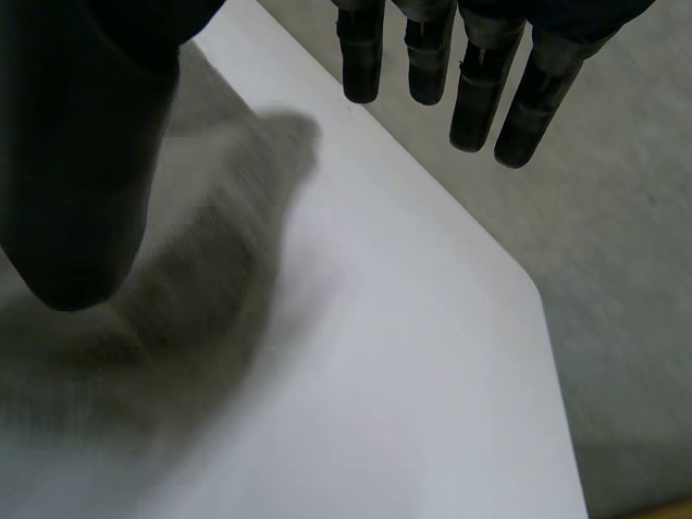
[request] Can you tell how far the surface at (353, 486) is from the camera? No need to be exact.
[reply] 26 cm, roughly.
[request] Which lies at a shorter distance from the camera: the surface at (447, 306) or the surface at (390, 35)?
[reply] Looks like the surface at (447, 306).
[request] The surface at (503, 297) is how far from the camera? No need to be exact.
[reply] Approximately 60 cm.
[request] how far away is the surface at (394, 153) from the camera in this shot
No need to be exact.
[reply] Roughly 66 cm.
[request] The surface at (609, 133) is how far from the camera? No need to be exact.
[reply] The camera is 62 cm from the surface at (609, 133).
[request] How far off is the surface at (503, 297) from the surface at (394, 153)? No need to be exact.
[reply] About 27 cm apart.
